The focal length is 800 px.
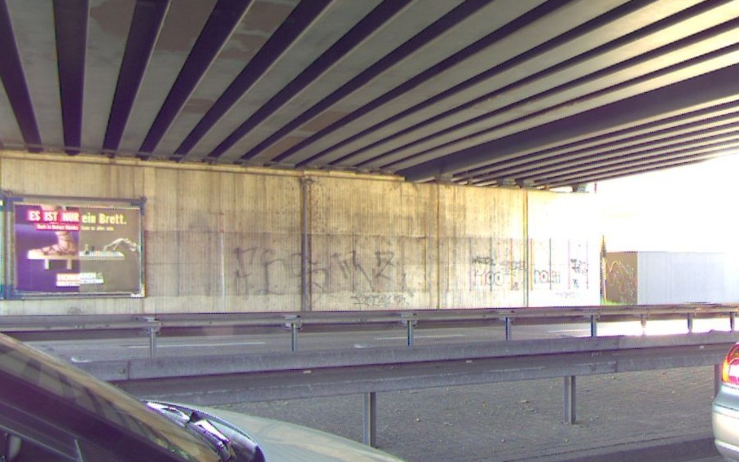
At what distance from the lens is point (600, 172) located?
3298 cm

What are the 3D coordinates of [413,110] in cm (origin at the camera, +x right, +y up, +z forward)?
(109, 282, 1969)

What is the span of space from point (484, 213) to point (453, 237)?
5.66 feet

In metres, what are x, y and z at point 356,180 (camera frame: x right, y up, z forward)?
(-0.44, 1.73, 28.77)

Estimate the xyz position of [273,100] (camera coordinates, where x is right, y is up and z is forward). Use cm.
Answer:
(-242, 315, 2057)

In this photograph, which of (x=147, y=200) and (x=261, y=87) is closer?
(x=261, y=87)

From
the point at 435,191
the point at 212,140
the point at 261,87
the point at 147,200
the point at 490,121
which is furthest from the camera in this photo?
the point at 435,191

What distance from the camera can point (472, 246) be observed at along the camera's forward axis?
31.1 metres

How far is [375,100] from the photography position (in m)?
18.5

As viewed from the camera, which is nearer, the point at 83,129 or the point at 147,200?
the point at 83,129

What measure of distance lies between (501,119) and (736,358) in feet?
56.6

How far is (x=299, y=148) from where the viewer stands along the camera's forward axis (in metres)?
26.0

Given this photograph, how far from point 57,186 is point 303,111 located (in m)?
8.08

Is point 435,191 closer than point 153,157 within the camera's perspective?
No

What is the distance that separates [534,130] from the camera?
24903mm

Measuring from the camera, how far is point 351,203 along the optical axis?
28685 millimetres

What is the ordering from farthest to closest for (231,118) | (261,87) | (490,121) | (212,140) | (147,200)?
(212,140)
(147,200)
(490,121)
(231,118)
(261,87)

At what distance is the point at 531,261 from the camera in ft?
107

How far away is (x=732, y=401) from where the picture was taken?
15.6ft

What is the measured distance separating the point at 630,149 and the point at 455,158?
658 cm

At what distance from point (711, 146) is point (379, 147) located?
430 inches

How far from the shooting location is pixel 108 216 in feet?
80.8

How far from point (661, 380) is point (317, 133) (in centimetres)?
1551
